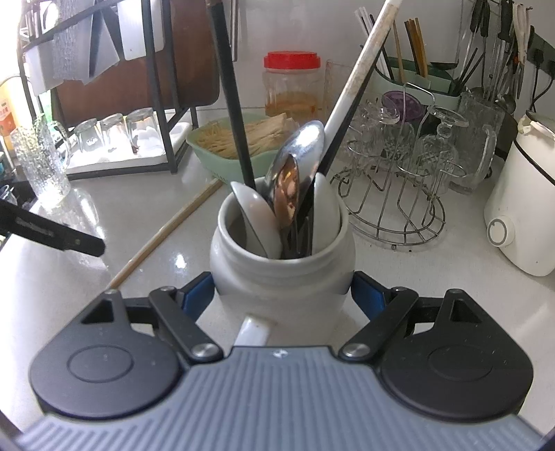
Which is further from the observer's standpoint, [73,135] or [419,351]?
[73,135]

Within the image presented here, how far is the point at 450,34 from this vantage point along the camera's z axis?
333mm

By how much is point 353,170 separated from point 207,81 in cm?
27.7

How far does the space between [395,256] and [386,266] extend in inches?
0.78

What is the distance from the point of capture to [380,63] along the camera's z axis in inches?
12.74

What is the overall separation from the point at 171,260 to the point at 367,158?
0.267m

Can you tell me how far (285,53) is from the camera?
0.336 meters

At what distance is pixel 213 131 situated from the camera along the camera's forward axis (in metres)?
0.372

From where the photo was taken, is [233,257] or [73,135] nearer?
[233,257]

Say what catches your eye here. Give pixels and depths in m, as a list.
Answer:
- worktop [433, 277]: 0.240 m
- white mug [283, 273]: 0.098 m

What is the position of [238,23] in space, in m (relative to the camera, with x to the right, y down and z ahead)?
(-0.071, -0.315, 0.334)

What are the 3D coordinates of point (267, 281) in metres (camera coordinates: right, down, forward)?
(-0.006, 0.027, 0.101)

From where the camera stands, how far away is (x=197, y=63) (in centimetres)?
35.6

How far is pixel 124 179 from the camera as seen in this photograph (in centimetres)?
37.6

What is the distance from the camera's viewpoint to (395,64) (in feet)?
1.208

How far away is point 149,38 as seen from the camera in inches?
9.64

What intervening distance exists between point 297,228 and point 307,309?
0.120ft

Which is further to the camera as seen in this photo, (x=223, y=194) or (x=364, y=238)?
(x=223, y=194)
